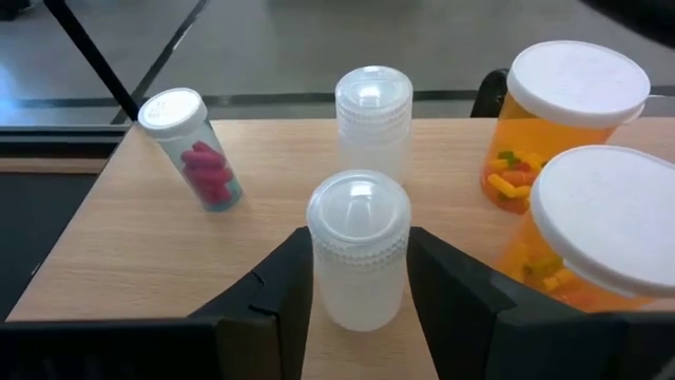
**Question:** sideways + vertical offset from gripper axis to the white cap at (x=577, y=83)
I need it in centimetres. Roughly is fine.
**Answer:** Right: 8 centimetres, then up: 5 centimetres

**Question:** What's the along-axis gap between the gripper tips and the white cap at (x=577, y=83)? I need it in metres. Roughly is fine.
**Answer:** Approximately 0.03 metres

